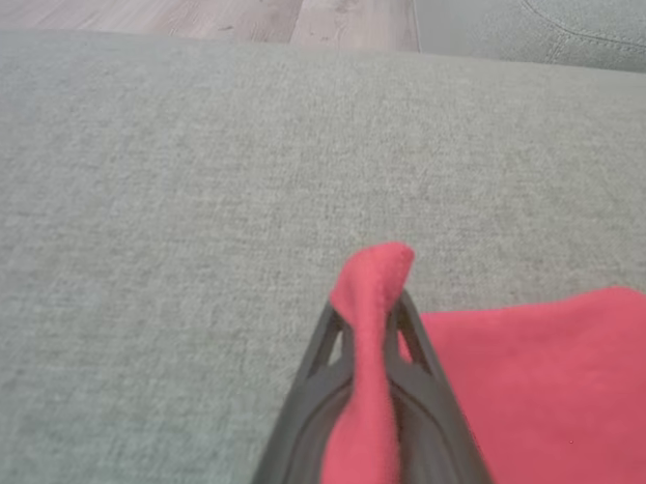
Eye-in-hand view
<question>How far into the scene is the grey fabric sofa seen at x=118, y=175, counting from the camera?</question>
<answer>Somewhere near 6.4in.</answer>
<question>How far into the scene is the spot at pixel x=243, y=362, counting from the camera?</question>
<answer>Somewhere near 4.4in.</answer>
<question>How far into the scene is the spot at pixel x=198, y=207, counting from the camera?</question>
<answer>Somewhere near 5.9in.</answer>
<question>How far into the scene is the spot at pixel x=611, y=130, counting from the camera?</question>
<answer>Somewhere near 7.5in.</answer>
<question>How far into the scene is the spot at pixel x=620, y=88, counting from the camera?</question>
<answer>Somewhere near 8.9in.</answer>
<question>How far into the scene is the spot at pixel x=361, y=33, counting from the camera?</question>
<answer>Somewhere near 47.0in.</answer>
